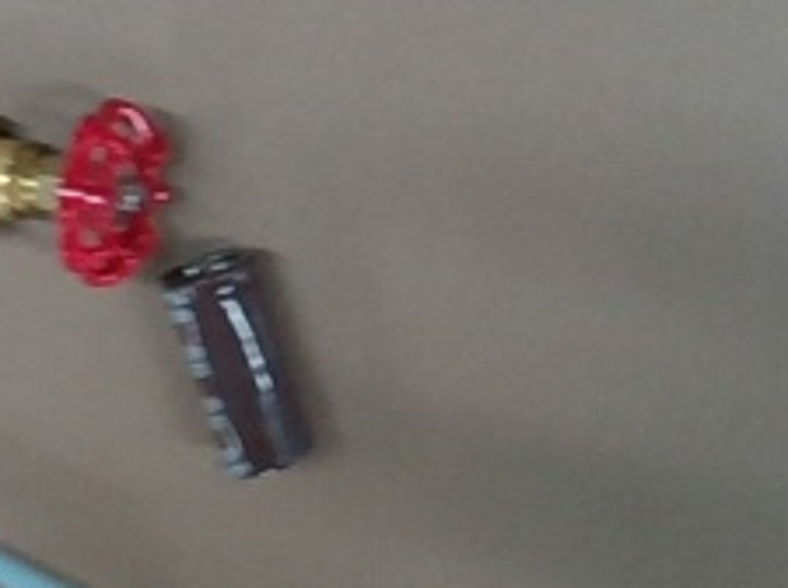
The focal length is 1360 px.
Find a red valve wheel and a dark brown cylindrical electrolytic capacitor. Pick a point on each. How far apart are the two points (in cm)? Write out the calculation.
Red valve wheel: pixel (113, 187), depth ≈ 36.4 cm
Dark brown cylindrical electrolytic capacitor: pixel (215, 292), depth ≈ 38.7 cm
Offset in the image plane ≈ 4.0 cm
Depth offset = 38.7 − 36.4 = 2.3 cm
Distance = √(offset in the image plane² + depth offset²) = √(4.0² + 2.3²) = 4.6 cm
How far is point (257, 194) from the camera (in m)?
0.403
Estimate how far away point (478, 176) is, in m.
0.396
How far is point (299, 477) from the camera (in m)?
0.421
